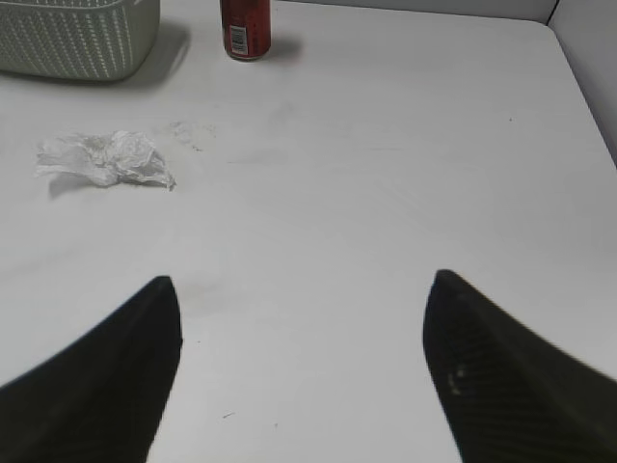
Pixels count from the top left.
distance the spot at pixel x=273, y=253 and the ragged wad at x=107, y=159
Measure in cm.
approximately 17.7 centimetres
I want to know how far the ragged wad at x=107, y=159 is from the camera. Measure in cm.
approximately 42.3 centimetres
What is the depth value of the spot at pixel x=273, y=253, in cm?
approximately 37.4 centimetres
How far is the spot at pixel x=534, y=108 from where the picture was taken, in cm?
approximately 50.1 centimetres
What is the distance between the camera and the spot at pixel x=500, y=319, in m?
approximately 0.094 metres
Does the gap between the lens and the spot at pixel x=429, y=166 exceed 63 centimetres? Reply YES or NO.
NO
